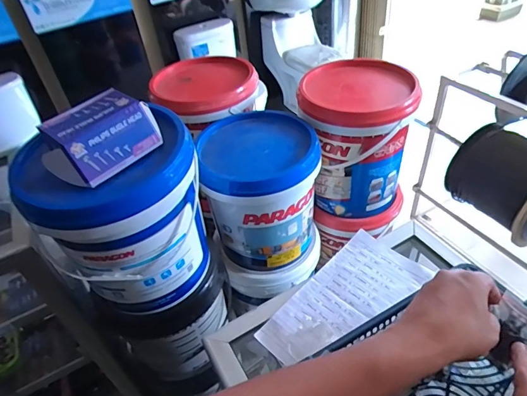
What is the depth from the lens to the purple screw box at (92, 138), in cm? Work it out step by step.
Opposite edges: (44, 166), (151, 112)
Real size parallel to the image plane ≈ 19.0 cm
Size in pixels = √((151 - 44)² + (166 - 112)²) = 120 px
Focal length ≈ 390 px
Distance from the camera = focal length · real size / size in pixels = 390 · 19.0 / 120 = 61.8 cm
